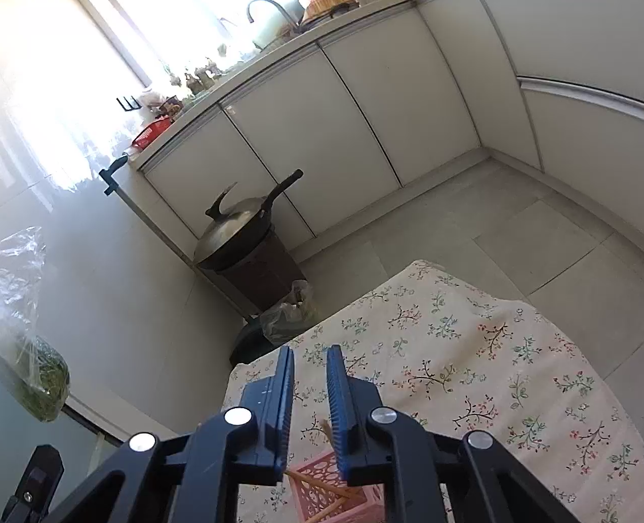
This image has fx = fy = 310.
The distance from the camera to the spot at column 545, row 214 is 0.786 m.
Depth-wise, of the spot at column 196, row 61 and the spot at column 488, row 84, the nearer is the spot at column 488, row 84.
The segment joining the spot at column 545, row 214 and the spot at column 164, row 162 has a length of 1.325 m.
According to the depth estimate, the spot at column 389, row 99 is 1.005 m from the camera.
